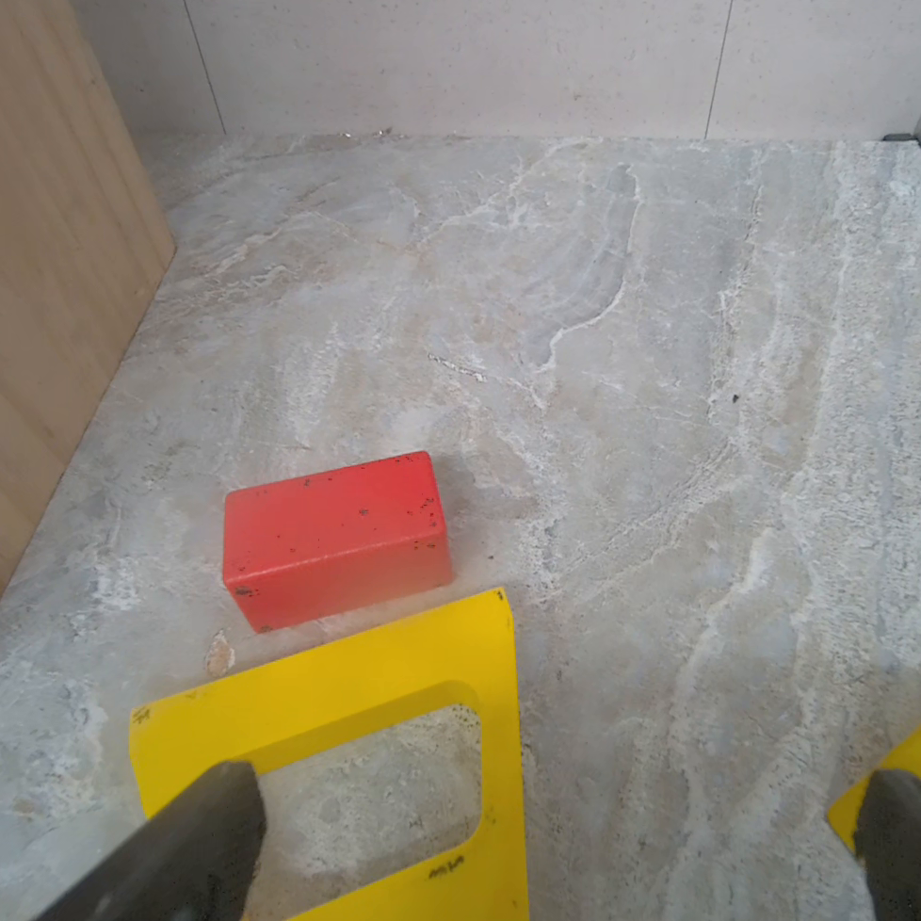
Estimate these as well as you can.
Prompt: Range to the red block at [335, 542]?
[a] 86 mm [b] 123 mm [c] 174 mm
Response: c

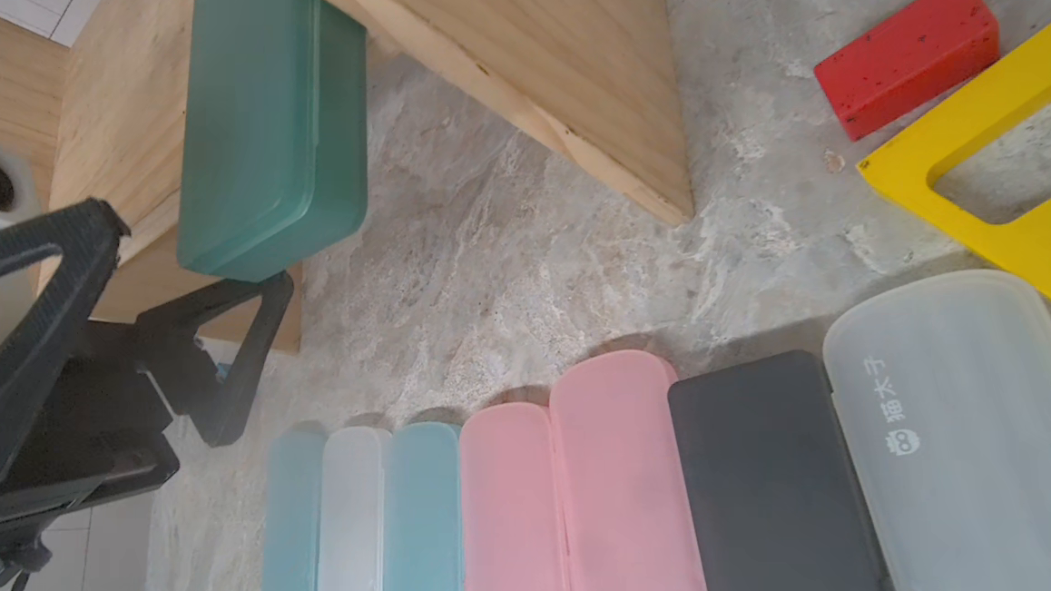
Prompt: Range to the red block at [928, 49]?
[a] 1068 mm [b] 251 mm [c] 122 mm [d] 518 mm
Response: b

